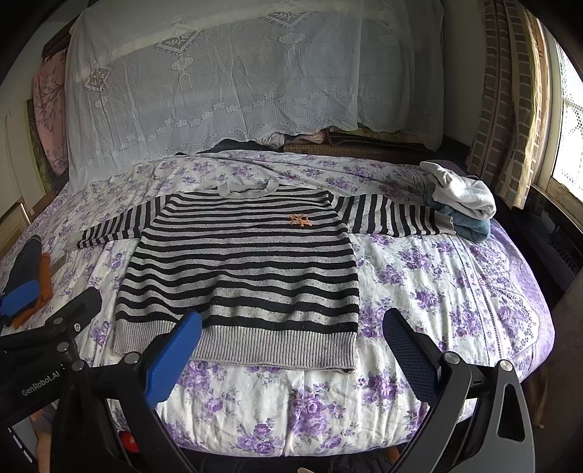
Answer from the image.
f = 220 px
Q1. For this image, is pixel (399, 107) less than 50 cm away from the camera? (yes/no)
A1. No

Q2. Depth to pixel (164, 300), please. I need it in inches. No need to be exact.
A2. About 11 in

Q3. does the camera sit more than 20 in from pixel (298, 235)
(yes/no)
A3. No

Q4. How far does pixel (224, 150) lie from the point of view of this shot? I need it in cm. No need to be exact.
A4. About 87 cm

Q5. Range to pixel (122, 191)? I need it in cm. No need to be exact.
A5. About 61 cm

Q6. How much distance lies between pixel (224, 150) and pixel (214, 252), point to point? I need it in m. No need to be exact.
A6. About 0.67 m

